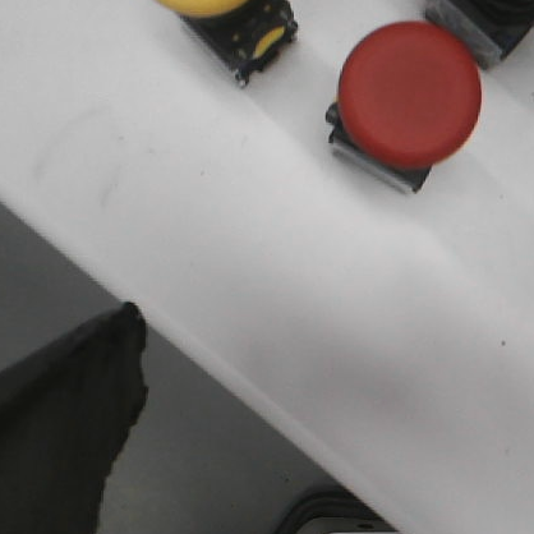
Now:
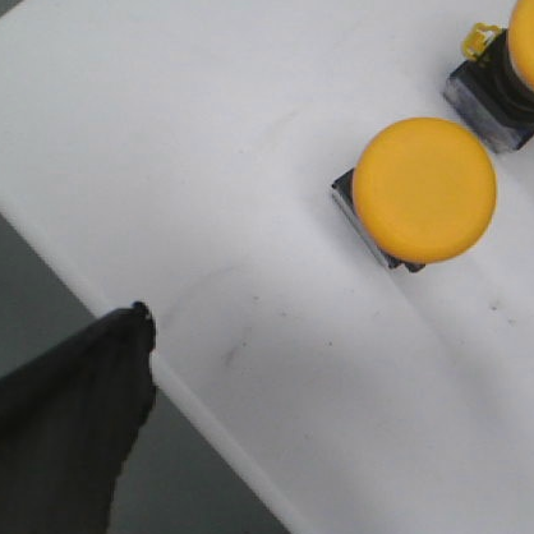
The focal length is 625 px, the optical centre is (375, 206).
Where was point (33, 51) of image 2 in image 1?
out of view
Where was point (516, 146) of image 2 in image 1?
out of view
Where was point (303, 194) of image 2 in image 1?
[153, 32]
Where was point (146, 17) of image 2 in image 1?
out of view
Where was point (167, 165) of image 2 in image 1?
[14, 22]
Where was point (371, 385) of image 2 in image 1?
[247, 207]
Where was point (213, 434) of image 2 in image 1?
[97, 272]
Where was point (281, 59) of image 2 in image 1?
out of view
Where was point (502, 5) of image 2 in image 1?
out of view
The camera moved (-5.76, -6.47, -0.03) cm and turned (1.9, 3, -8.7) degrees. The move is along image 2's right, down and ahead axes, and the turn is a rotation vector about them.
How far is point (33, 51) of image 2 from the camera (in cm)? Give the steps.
In image 1: out of view, so can't triangulate
Depth ≈ 22.3 cm
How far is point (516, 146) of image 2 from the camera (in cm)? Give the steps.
In image 1: out of view, so can't triangulate
Depth ≈ 22.5 cm
